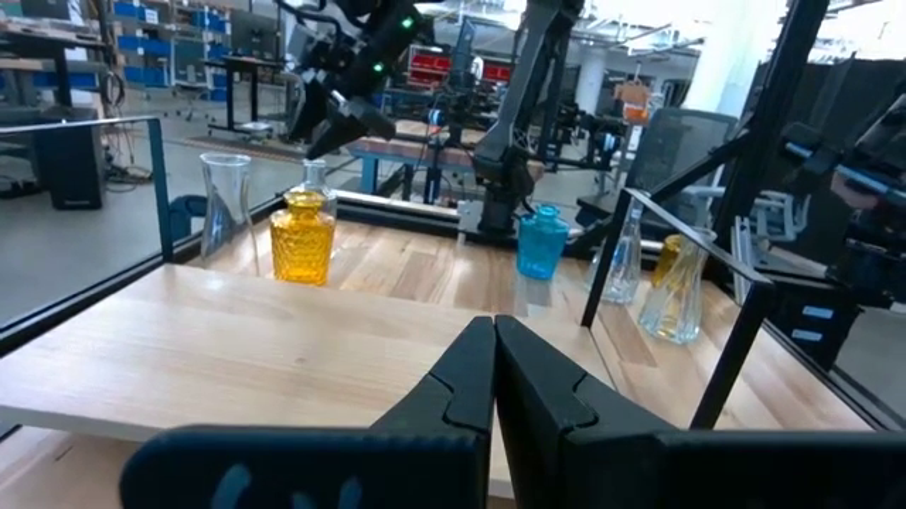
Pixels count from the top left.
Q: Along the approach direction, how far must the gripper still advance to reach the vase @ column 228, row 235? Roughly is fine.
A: 36 centimeters
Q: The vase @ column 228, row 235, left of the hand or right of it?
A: left
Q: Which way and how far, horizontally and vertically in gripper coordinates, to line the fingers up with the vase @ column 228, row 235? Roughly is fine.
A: left 25 centimeters; down 9 centimeters
